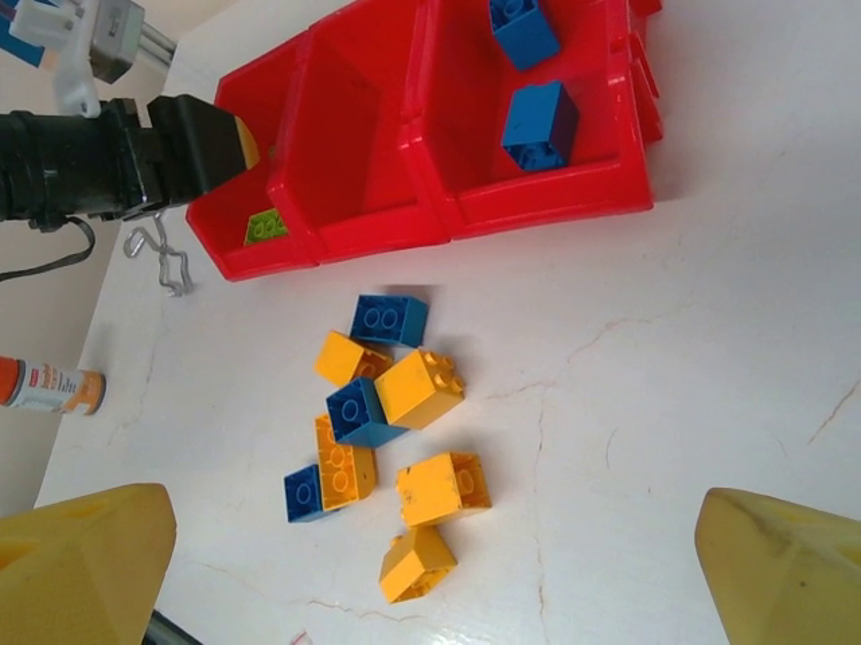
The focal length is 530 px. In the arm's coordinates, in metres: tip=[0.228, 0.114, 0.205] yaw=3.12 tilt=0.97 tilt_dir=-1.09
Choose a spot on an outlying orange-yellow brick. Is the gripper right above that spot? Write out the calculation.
Outlying orange-yellow brick: pixel (415, 565)
Going straight down, the gripper lands at: (675, 511)
Offset right in the image ≈ -0.126 m
Offset up in the image ≈ -0.028 m
Image right, in the arm's axes = (cos(yaw), sin(yaw)) = (cos(3.12), sin(3.12)) = (-1.000, 0.022)
Image up, in the arm's axes = (-sin(yaw), cos(yaw)) = (-0.022, -1.000)
Move = offset right × image right + offset up × image up = -0.126 × (-1.000, 0.022) + (-0.028) × (-0.022, -1.000) = (0.127, 0.025) m
Target = tip + move = (0.228, 0.114) + (0.127, 0.025) = (0.355, 0.139) m
Distance to move = √(0.127² + 0.025²) = 0.129 m
Lined up (within 0.02 m)? 0.129 ≥ 0.02, so no
